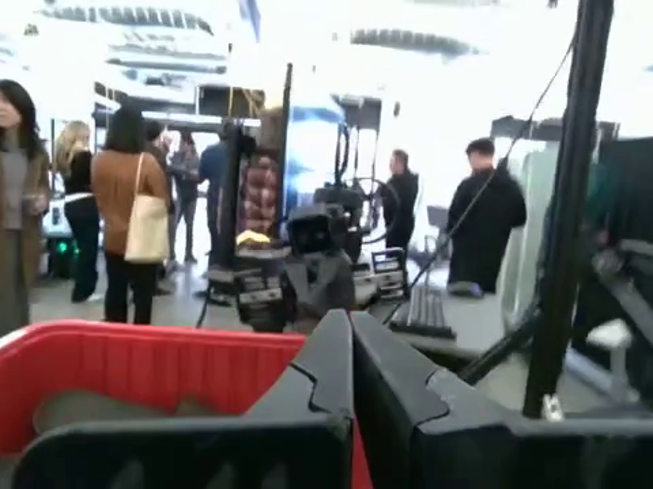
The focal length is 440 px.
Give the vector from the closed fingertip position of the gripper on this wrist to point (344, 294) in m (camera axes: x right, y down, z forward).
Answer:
(0.012, 0.029, 0.332)

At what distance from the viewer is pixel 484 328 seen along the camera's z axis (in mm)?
1147

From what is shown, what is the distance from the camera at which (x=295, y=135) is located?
1128 millimetres

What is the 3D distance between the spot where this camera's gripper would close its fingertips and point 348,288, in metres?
0.337

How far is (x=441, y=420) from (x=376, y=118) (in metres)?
5.006

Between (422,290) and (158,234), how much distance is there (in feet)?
6.020

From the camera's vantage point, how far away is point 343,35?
186.74 inches

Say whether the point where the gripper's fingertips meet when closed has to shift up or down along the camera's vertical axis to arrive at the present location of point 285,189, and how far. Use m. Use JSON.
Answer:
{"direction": "up", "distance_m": 0.161}

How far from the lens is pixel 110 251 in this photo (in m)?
2.698

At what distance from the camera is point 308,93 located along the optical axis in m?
1.157

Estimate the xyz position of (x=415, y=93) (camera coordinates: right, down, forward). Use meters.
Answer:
(0.955, -1.639, 4.812)

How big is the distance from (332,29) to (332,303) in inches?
193.89

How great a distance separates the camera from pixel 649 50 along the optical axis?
168.61 inches

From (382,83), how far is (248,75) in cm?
155.8

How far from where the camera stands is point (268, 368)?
52.5 cm

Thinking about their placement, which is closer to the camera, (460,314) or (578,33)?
(578,33)

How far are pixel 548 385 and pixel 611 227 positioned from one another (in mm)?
3056

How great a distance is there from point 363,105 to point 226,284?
4039 millimetres

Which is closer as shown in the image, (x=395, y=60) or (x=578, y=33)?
(x=578, y=33)

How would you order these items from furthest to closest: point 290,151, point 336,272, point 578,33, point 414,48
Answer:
point 414,48
point 290,151
point 578,33
point 336,272

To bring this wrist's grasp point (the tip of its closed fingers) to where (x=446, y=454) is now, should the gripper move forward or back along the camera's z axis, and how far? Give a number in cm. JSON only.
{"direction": "back", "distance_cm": 5.7}

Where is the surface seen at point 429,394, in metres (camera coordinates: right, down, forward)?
(0.015, 0.022, 0.065)

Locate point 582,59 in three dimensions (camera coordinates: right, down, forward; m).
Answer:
(0.369, -0.268, 0.648)

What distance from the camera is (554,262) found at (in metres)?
0.669

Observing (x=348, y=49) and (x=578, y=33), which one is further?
(x=348, y=49)

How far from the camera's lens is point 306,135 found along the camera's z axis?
1193mm

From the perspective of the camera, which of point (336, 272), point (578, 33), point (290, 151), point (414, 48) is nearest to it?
point (336, 272)
